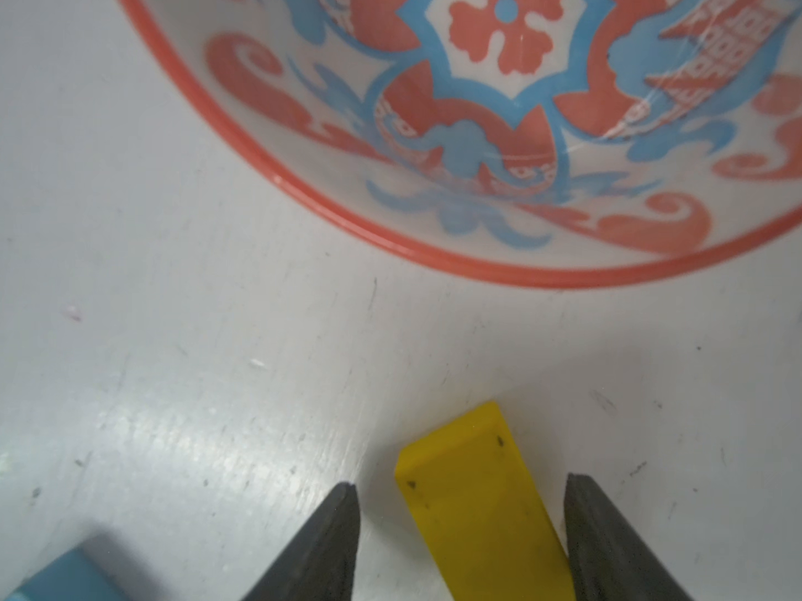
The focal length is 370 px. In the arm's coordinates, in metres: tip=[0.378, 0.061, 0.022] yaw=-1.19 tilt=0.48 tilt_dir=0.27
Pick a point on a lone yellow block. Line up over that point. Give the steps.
Lone yellow block: pixel (484, 508)
Where the gripper would land: (454, 499)
Error right in the picture ≈ 0.007 m
Error up in the picture ≈ 0.001 m
Picture right, in the arm's axes = (cos(yaw), sin(yaw)) = (cos(-1.19), sin(-1.19)) = (0.372, -0.928)
Picture up, in the arm's axes = (-sin(yaw), cos(yaw)) = (0.928, 0.372)
Move = error right · picture right + error up · picture up = 0.007 · (0.372, -0.928) + 0.001 · (0.928, 0.372) = (0.004, -0.006) m
New position = tip + move = (0.378, 0.061) + (0.004, -0.006) = (0.382, 0.055) m
Distance to move = √(0.004² + (-0.006)²) = 0.007 m
Lined up to begin with (within 0.02 m)? 0.007 < 0.02, so yes
